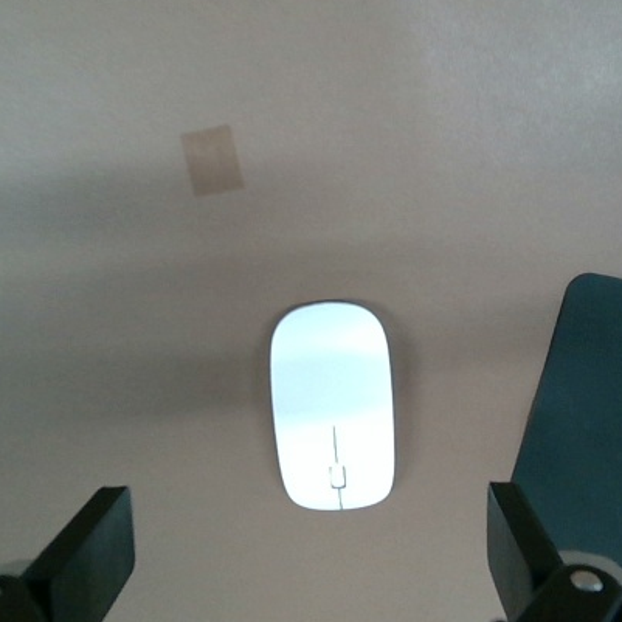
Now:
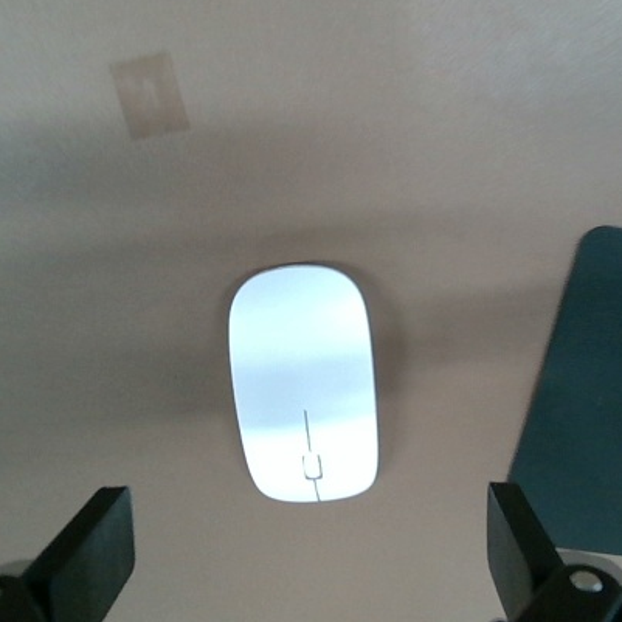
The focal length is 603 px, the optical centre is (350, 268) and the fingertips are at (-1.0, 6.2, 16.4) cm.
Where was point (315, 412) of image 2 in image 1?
[342, 428]
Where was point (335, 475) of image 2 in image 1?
[357, 485]
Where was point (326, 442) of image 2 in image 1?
[351, 455]
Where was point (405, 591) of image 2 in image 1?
[415, 596]
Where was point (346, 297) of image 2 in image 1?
[372, 330]
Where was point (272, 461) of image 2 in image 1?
[303, 472]
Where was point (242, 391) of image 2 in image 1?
[281, 408]
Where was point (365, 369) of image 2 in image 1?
[385, 392]
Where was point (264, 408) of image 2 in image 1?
[299, 423]
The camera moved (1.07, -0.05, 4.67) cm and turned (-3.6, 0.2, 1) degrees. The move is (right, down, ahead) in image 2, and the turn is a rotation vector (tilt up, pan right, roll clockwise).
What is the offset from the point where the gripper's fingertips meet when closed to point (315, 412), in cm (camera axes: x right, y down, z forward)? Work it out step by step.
Match in image 1: (342, 428)
Lens distortion: small
Without the rotation = (342, 428) rotated by (3.6, -0.2, -1) degrees = (342, 388)
Disparity in x = 342 - 315 = 27 px
Pixels from centre = 342 - 350 = -8 px
Depth = (focal length * move right - pixels from centre * move ahead) / disparity = (603 * 1.07 - (-8) * 4.67) / 27 = (645.21 - (-37.36)) / 27 = 682.57 / 27 = 25.3 cm
Right of the camera = (x - centre x) * depth / focal length = (315 - 350) * 25.3 / 603 = -1.5 cm
Down from the camera = (y - centre y) * depth / focal length = (412 - 268) * 25.3 / 603 = 6.0 cm
From the fingertips = (right, down, depth) - fingertips = (-1.5, 6.0, 25.3) - (-1.0, 6.2, 16.4) = (-0.5, -0.2, 8.9) cm
Is that point where the fingertips would close? no
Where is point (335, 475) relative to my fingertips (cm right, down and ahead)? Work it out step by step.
Match in image 1: (357, 485)
Lens distortion: small
Without the rotation = (357, 485) rotated by (3.6, -0.2, -1) degrees = (358, 443)
Disparity in y = 443 - 475 = -32 px
Pixels from centre = 443 - 268 = 175 px
Depth = (focal length * move down - pixels from centre * move ahead) / disparity = (603 * (-0.05) - 175 * 4.67) / (-32) = (-30.15 - 817.25) / (-32) = -847.4 / (-32) = 26.5 cm
Right of the camera = (x - centre x) * depth / focal length = (335 - 350) * 26.5 / 603 = -0.7 cm
Down from the camera = (y - centre y) * depth / focal length = (475 - 268) * 26.5 / 603 = 9.1 cm
From the fingertips = (right, down, depth) - fingertips = (-0.7, 9.1, 26.5) - (-1.0, 6.2, 16.4) = (0.3, 2.9, 10.1) cm
Is that point where the fingertips would close? no
